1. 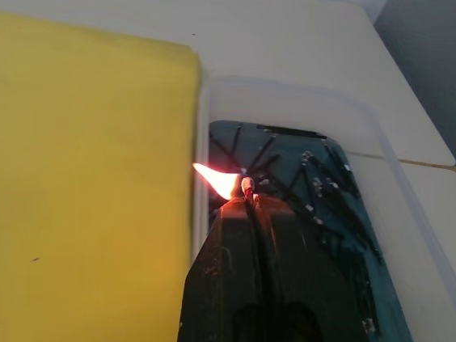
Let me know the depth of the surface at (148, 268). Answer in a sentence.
The camera sees the surface at (148, 268) at a depth of 18.9 cm.

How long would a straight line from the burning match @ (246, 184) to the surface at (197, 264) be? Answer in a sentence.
distance from the burning match @ (246, 184) to the surface at (197, 264) is roughly 4.5 cm

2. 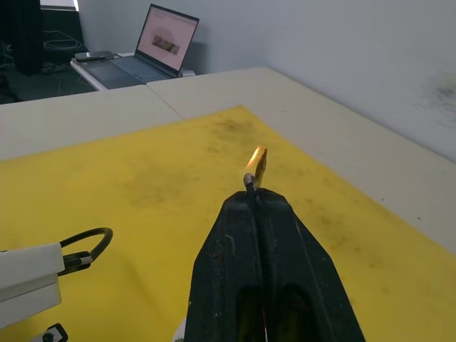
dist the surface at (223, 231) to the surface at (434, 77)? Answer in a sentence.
The distance separating the surface at (223, 231) and the surface at (434, 77) is roughly 59.6 cm.

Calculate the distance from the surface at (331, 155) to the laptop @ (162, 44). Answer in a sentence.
Measured point to point, the surface at (331, 155) and the laptop @ (162, 44) are 81.7 cm apart.

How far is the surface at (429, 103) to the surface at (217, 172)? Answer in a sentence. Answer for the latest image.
The actual distance between the surface at (429, 103) and the surface at (217, 172) is close to 43.6 cm.

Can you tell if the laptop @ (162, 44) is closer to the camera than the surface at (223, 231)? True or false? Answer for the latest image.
false

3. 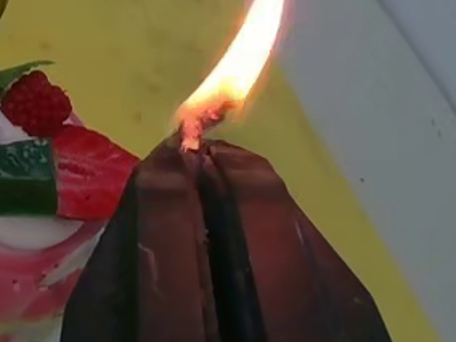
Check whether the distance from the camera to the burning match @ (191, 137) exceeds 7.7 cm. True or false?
true

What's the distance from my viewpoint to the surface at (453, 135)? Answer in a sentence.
The surface at (453, 135) has a depth from the camera of 58.0 cm.

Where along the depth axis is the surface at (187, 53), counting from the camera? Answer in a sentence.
The depth of the surface at (187, 53) is 36.4 cm.

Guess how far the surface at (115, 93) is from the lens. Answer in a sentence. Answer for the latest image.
The surface at (115, 93) lies at roughly 30.6 cm from the camera.

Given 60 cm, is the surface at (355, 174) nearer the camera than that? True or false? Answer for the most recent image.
true

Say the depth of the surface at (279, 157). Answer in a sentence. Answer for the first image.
Along the camera's viewing axis, the surface at (279, 157) is 26.9 cm out.

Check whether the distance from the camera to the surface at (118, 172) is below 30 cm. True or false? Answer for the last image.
true

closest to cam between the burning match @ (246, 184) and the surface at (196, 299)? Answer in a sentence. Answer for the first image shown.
In the comparison between the burning match @ (246, 184) and the surface at (196, 299), the closer to the camera is the surface at (196, 299).

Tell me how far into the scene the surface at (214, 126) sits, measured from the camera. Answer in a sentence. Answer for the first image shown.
The depth of the surface at (214, 126) is 26.2 cm.

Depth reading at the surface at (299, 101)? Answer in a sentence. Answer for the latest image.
By my estimate, the surface at (299, 101) is 44.1 cm from the camera.

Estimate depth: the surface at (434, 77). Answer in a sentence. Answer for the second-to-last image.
Looking through the camera, the surface at (434, 77) is about 49.3 cm away.

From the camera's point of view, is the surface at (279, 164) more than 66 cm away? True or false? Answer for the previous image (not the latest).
false

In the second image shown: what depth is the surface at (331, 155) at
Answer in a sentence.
Relative to the camera, the surface at (331, 155) sits at a depth of 46.1 cm.

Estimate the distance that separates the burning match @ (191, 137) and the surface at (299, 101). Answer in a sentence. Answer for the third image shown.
Measured in 3D, the distance from the burning match @ (191, 137) to the surface at (299, 101) is 34.9 cm.

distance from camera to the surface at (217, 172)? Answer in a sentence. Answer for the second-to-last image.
The z-distance from the camera to the surface at (217, 172) is 37.1 cm.

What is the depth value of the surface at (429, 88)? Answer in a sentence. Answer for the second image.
The picture puts the surface at (429, 88) at a depth of 50.3 cm.

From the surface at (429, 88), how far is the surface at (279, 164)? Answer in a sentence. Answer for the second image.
The direct distance between the surface at (429, 88) and the surface at (279, 164) works out to 34.9 cm.

